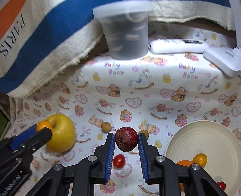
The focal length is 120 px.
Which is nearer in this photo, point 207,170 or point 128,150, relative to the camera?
point 128,150

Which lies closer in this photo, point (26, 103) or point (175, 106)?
point (175, 106)

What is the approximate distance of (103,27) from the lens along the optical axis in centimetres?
18.4

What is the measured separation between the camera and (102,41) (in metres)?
0.26

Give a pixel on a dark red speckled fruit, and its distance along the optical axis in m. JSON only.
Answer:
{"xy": [126, 139], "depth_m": 0.114}

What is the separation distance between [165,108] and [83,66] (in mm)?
194

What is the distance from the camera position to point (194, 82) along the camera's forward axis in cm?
18.1

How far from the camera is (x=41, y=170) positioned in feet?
0.67

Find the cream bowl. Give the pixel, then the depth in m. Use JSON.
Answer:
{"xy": [221, 139], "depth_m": 0.180}

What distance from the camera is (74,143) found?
258 millimetres

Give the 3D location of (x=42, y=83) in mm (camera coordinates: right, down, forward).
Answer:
(-177, -36, 222)

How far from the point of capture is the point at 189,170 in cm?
5.9

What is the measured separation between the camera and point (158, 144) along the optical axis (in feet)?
0.74

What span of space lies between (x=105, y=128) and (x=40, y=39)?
23.4 centimetres

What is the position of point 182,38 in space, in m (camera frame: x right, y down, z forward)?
(0.149, -0.148, 0.230)

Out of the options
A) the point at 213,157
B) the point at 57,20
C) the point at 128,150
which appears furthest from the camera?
the point at 213,157

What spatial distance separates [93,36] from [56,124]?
7.68 inches

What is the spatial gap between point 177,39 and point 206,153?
252 millimetres

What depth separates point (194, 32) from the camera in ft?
0.69
